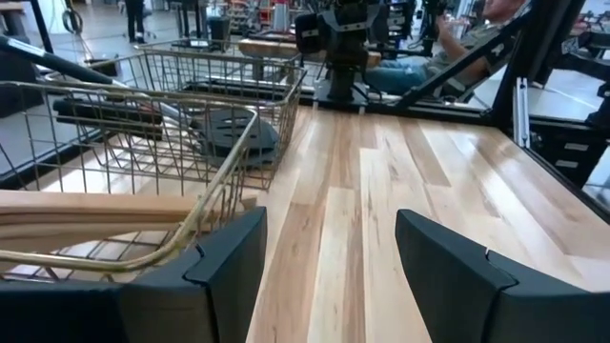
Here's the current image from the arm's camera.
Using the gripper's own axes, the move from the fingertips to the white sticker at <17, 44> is thirty-four centimetres left, eight centimetres up and twenty-seven centimetres forward.
